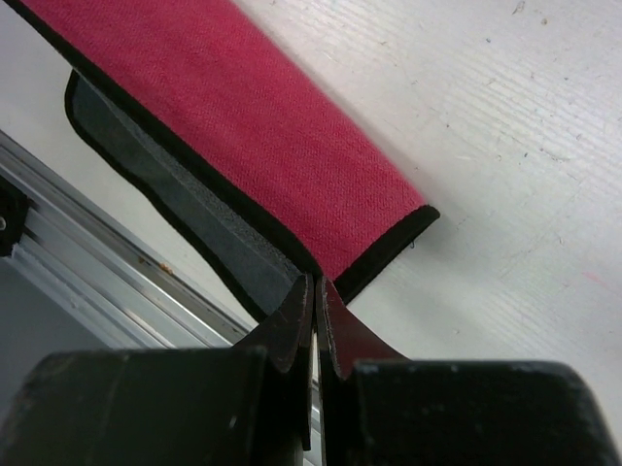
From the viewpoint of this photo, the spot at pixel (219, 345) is 12 inches away.
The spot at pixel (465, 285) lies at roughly 9 inches from the camera.
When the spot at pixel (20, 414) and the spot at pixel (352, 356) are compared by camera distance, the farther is the spot at pixel (352, 356).
